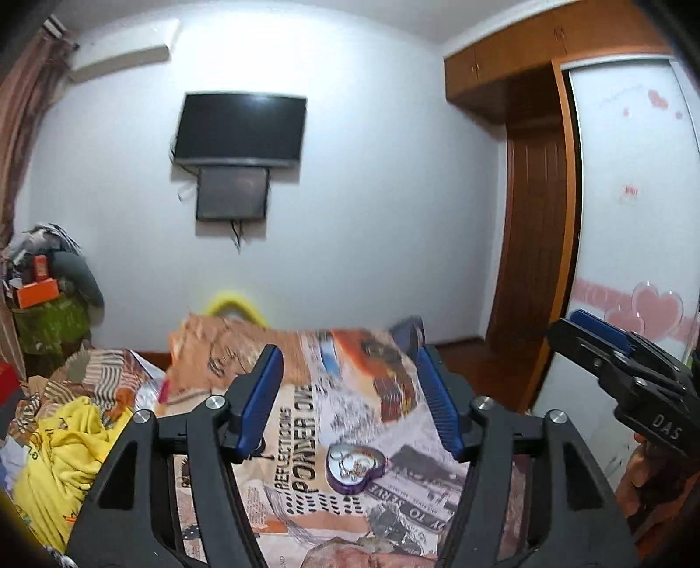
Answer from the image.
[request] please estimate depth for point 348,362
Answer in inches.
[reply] Roughly 32.2 in.
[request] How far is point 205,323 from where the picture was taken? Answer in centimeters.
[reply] About 72.7 cm from the camera.
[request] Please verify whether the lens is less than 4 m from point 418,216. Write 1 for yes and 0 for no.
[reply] 1
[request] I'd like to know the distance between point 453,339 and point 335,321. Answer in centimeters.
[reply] Roughly 110.5 cm in a straight line.
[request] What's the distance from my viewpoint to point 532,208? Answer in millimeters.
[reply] Roughly 1668 mm from the viewpoint.
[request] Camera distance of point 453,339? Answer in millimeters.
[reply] It's 2150 mm away.
